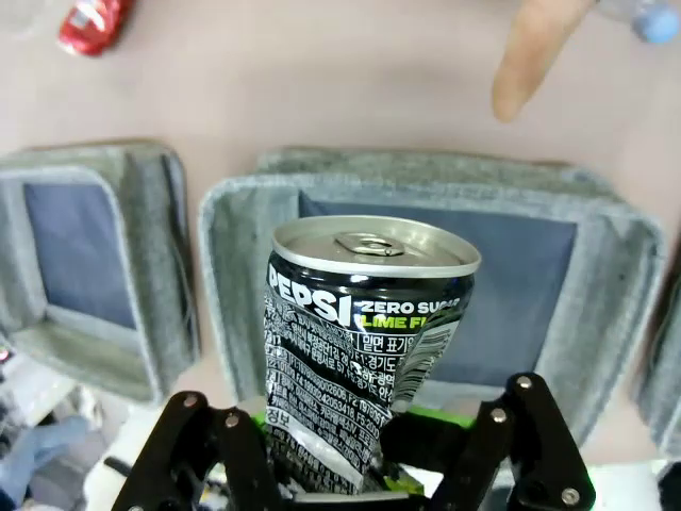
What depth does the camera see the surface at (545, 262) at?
26.4cm
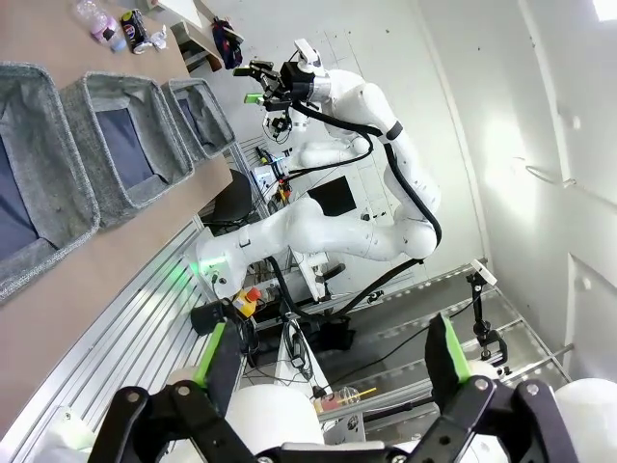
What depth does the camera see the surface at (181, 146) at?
67.1cm
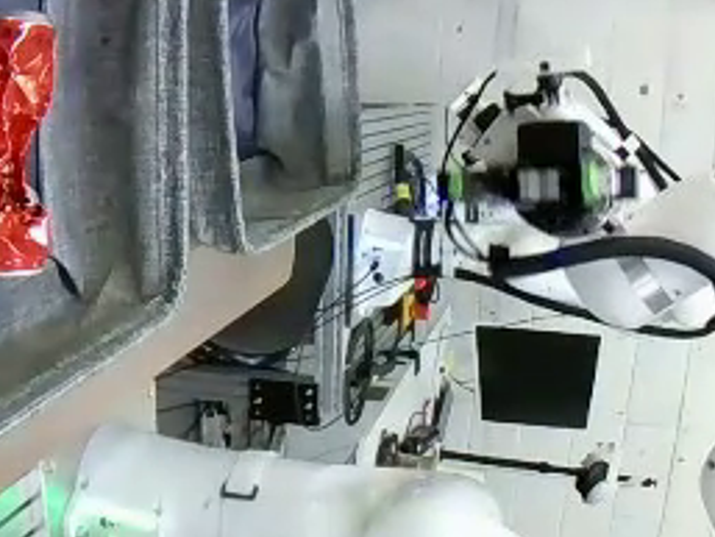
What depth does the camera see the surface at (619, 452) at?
365.0cm
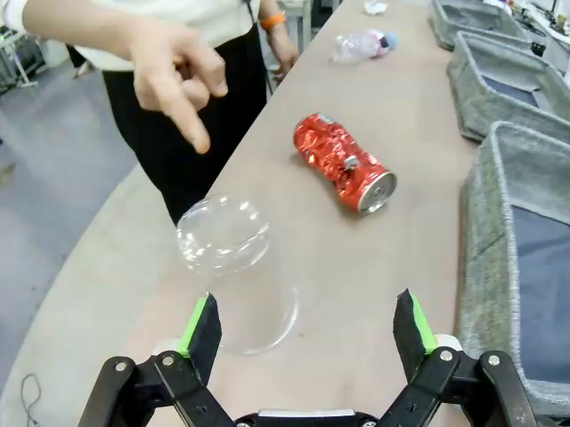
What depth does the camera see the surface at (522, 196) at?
31.7cm
